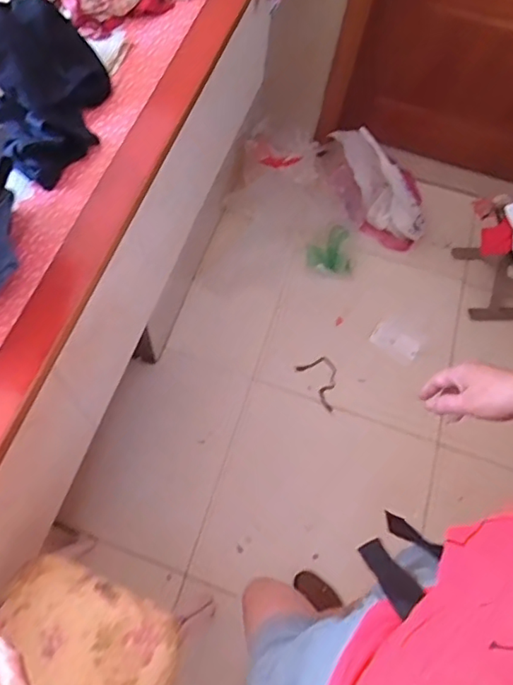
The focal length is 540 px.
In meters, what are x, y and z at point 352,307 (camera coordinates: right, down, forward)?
(0.273, -0.107, 1.599)

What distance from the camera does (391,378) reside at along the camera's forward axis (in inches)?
60.07

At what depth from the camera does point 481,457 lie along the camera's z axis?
1478 millimetres

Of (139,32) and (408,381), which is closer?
(139,32)

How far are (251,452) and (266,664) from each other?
2.506 feet

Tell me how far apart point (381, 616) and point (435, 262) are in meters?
1.319

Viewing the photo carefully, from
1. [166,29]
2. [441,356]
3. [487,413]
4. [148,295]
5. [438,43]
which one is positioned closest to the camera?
[487,413]

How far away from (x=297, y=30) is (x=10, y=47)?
2.743 feet

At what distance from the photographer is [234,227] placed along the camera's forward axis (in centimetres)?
157.1

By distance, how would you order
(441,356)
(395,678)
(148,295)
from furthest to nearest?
(441,356), (148,295), (395,678)

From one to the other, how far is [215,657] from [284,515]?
32.9 cm

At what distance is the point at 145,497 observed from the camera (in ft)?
4.421

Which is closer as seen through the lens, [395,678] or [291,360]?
[395,678]

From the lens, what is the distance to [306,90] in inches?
59.23

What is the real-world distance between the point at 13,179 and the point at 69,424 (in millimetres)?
504

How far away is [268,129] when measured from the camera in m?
1.664

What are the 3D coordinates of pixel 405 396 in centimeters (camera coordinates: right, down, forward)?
(39.2, 13.6, 150.5)

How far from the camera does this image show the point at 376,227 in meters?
1.615

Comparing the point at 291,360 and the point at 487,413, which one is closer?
the point at 487,413

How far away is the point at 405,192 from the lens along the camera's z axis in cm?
155.6

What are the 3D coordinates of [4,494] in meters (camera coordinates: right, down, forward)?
(-0.451, 0.268, 0.973)

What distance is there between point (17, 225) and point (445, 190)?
139.6cm

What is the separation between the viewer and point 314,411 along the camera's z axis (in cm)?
148.4
